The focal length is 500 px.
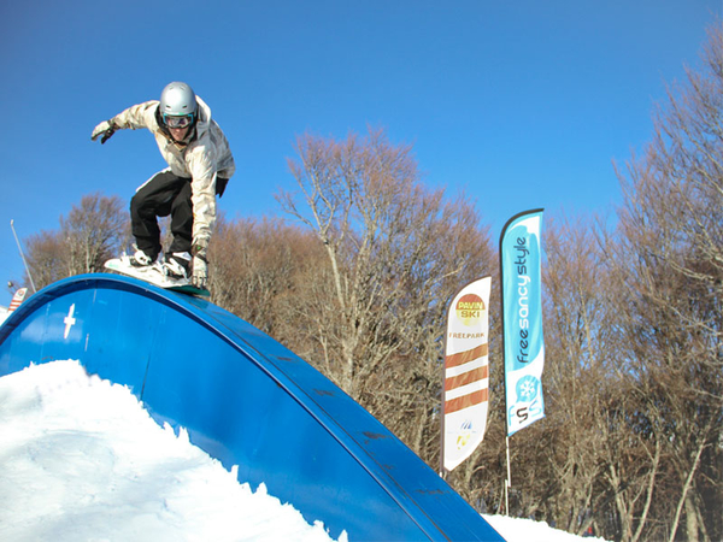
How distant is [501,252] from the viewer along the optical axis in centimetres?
948

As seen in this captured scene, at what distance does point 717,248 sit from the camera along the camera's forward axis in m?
14.1

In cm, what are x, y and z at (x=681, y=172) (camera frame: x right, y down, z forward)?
(919, -282, 1448)

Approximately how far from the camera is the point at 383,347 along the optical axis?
19438 millimetres

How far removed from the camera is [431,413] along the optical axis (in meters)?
20.4

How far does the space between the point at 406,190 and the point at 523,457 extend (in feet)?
43.3

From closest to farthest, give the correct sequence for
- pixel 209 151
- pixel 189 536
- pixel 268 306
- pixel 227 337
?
1. pixel 189 536
2. pixel 227 337
3. pixel 209 151
4. pixel 268 306

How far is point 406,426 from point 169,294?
1805 centimetres

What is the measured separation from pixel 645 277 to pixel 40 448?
1849 cm

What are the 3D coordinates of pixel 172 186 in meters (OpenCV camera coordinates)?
(-1.51, -0.68, 4.03)

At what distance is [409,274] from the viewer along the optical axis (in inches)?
783

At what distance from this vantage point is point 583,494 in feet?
67.2

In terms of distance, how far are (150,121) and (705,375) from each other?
18.6m

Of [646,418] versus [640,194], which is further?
[646,418]

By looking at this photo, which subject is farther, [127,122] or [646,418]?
[646,418]

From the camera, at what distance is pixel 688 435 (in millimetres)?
17688

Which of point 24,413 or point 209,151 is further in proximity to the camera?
point 209,151

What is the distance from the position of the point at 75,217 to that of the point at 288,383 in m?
36.2

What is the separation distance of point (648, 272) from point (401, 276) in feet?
27.9

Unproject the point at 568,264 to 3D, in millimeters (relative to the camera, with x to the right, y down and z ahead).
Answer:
(9037, -290, 22047)

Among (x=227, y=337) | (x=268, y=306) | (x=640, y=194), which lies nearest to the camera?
(x=227, y=337)

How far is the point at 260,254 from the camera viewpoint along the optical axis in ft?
105

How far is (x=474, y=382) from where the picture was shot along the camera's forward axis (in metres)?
7.69
